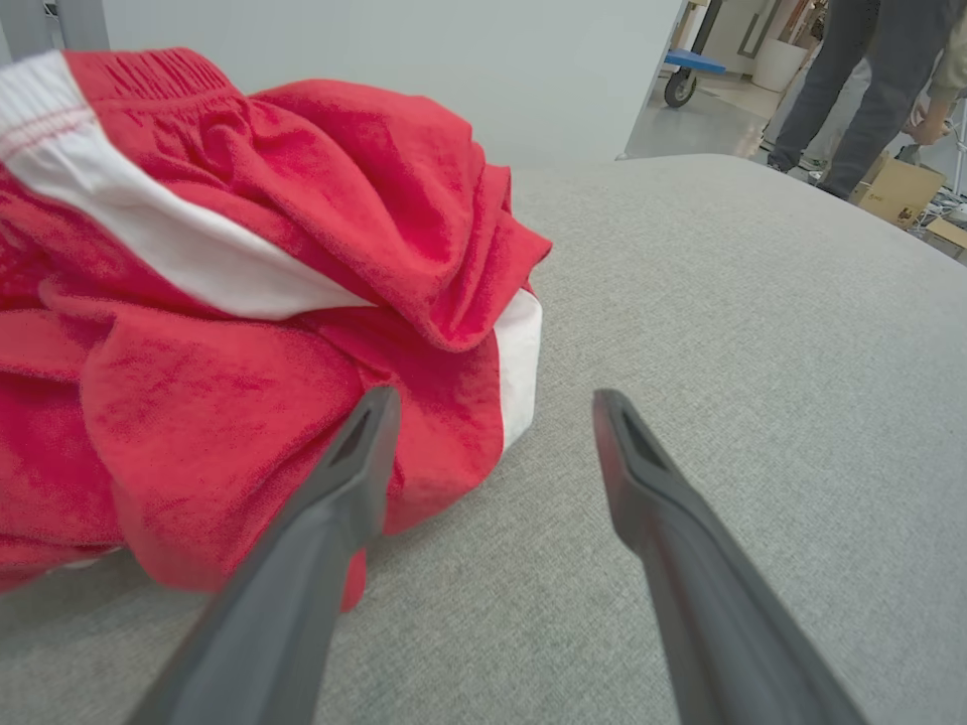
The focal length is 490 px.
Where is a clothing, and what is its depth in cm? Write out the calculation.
Pixel: (239, 255)
Opposite edges: (194, 53), (194, 588)
Span in pixels = 588 − 53 = 535 px
True span ≈ 13.4 cm
Distance from the camera = focal length × true span / span in pixels = 490 × 13.4 / 535 = 12.3 cm
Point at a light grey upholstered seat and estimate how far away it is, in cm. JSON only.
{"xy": [807, 345], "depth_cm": 33.8}
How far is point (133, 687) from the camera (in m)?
0.133
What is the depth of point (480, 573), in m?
0.170
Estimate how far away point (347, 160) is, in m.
0.130
